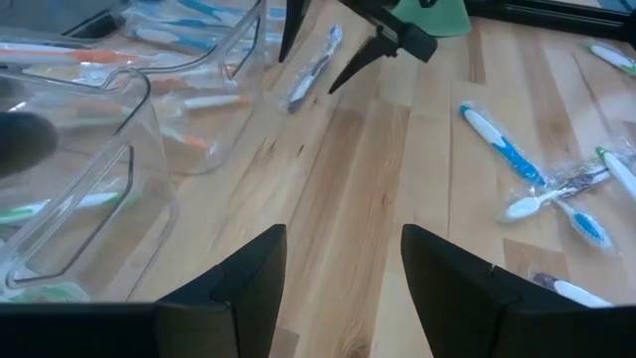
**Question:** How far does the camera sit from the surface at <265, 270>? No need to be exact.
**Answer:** 7 cm

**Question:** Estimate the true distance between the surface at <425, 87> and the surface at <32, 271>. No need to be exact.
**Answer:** 40 cm

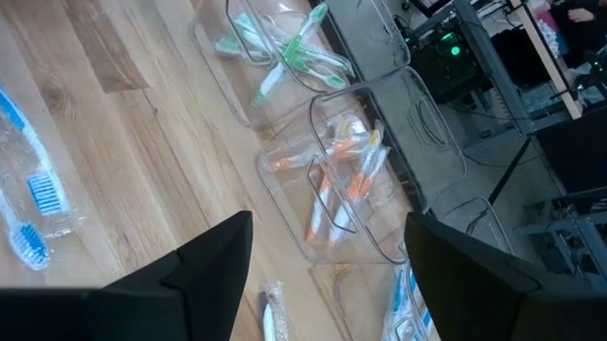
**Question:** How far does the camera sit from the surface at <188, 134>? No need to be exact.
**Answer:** 31 cm

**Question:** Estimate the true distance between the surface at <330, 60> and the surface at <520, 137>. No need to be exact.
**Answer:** 305 cm

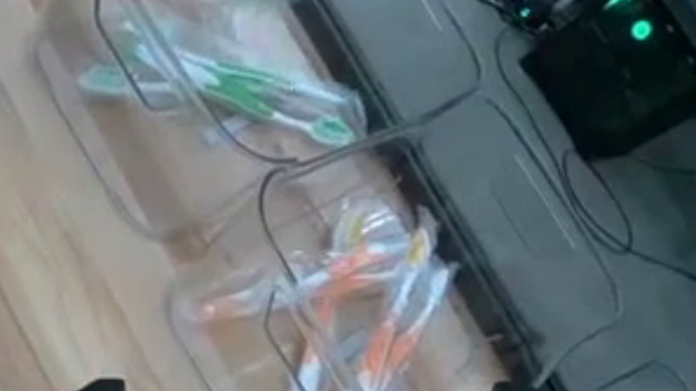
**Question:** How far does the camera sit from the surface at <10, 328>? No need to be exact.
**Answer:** 33 cm

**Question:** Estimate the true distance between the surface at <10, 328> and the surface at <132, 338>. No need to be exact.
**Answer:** 6 cm

